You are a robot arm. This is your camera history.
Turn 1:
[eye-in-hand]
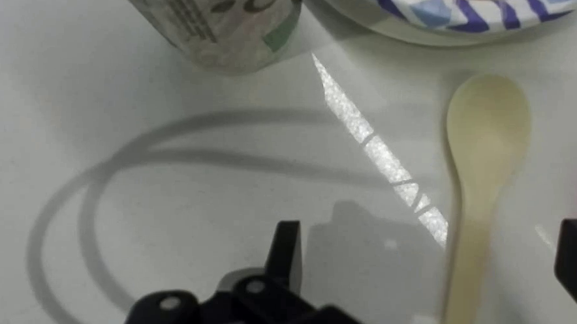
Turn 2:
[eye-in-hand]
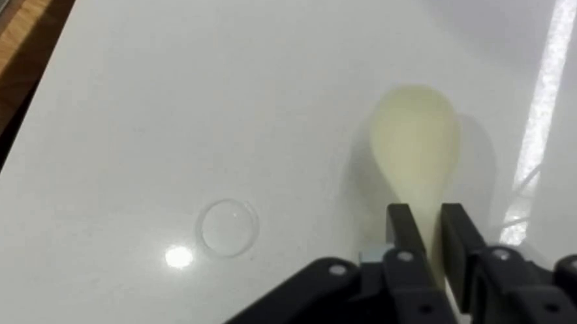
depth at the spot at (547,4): 22.1 centimetres
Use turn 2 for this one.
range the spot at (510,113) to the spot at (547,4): 5.9 centimetres
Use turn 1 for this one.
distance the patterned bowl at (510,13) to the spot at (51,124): 19.0 centimetres
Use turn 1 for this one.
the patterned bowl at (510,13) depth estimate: 17.6 centimetres
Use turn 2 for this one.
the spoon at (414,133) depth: 17.6 centimetres
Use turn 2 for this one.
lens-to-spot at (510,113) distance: 21.2 centimetres
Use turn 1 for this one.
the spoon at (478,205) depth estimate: 19.8 centimetres
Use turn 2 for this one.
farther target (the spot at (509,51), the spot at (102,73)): the spot at (102,73)
